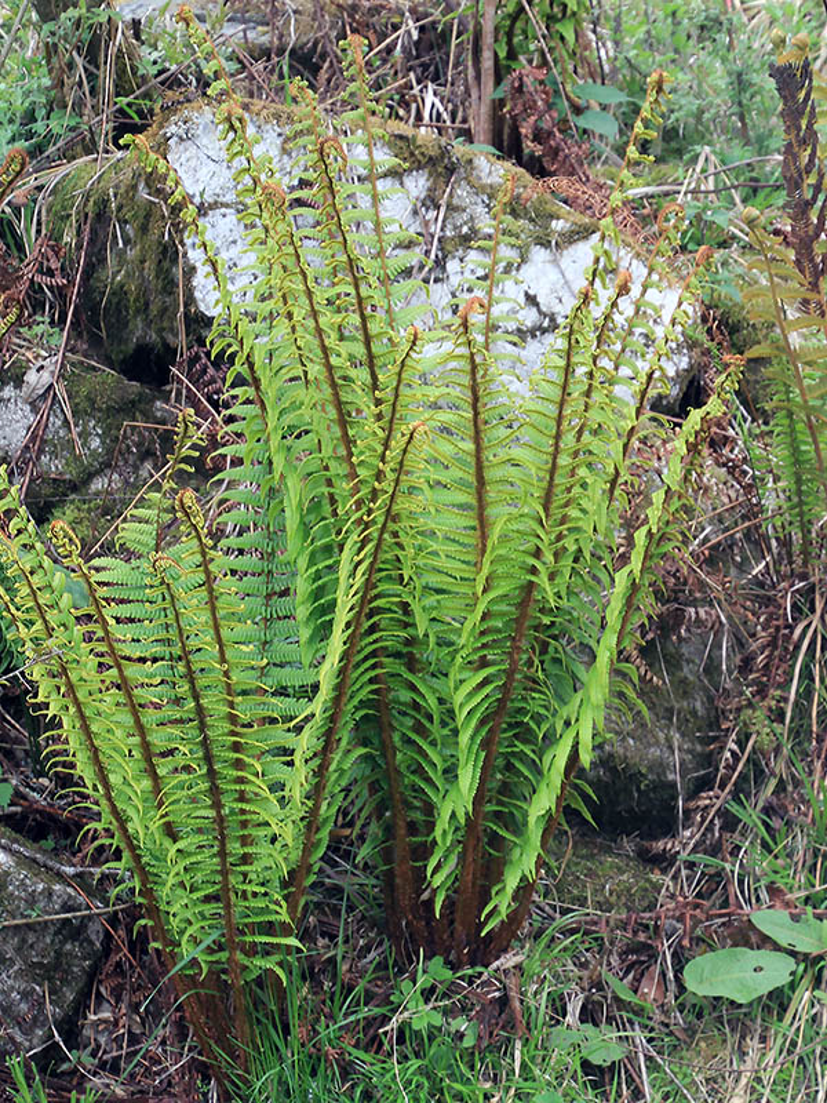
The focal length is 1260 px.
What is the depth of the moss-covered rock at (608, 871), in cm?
270.3
